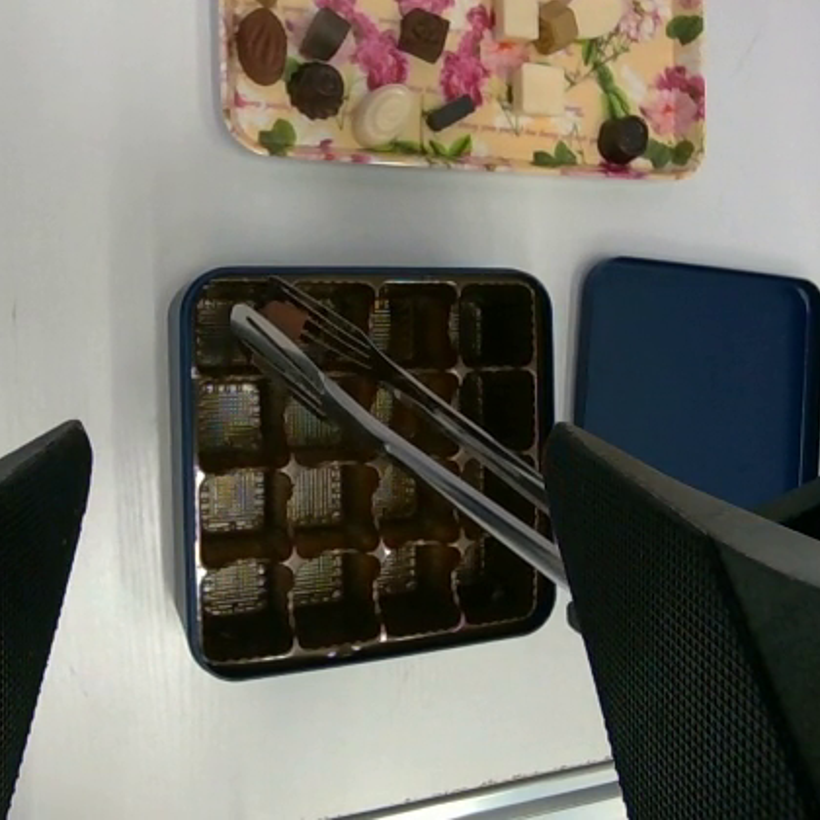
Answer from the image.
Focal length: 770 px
Swinging the camera to the left, is the navy-blue lid at (694, 373) lost from view earlier or later than the middle of the current shot?
a: later b: earlier
b
Would the navy-blue lid at (694, 373) mostly fit inside a crop of the image's left half?
a: no b: yes
a
Turn the image a quarter turn anticlockwise: which of the navy-blue lid at (694, 373) or the chocolate at (381, 118) is then nearer the right-hand edge?
a: the navy-blue lid b: the chocolate
a
